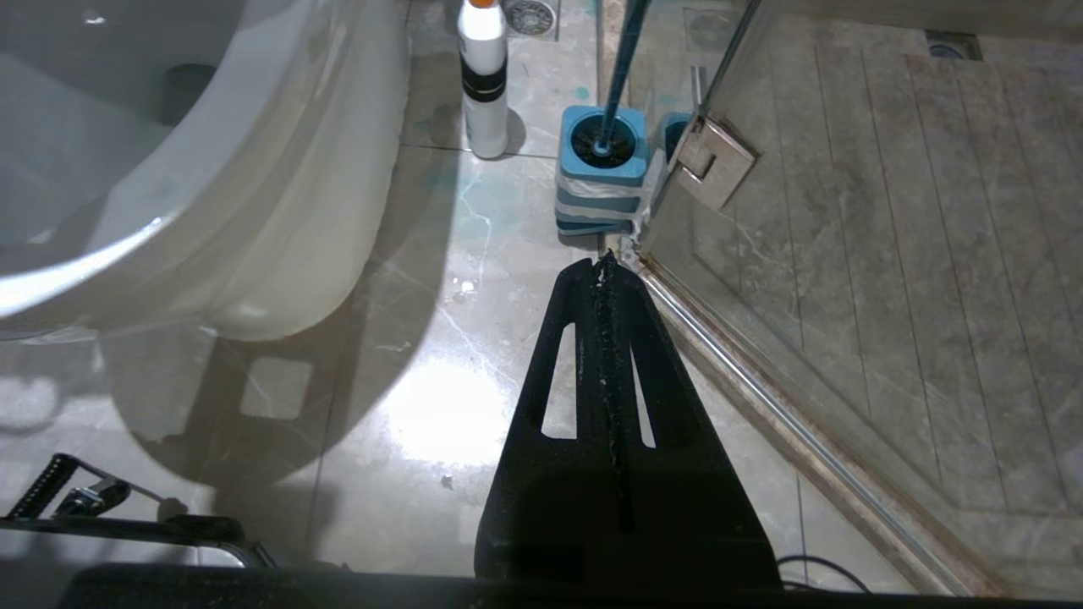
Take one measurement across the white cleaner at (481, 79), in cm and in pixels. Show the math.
True size: about 5.6 cm
Opposite edges: (461, 80), (507, 78)
Size in the image = sqrt((507 - 461)^2 + (80 - 78)^2) = 46 px
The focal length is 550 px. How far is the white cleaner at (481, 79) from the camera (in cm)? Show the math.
Distance = focal length * true size / size in the image = 550 * 5.6 / 46 = 67.0 cm
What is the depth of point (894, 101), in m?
0.354
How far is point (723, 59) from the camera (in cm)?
41.8
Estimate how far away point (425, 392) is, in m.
0.697
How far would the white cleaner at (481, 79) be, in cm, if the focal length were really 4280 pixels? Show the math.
Distance = focal length * true size / size in the image = 4280 * 5.6 / 46 = 521.0 cm
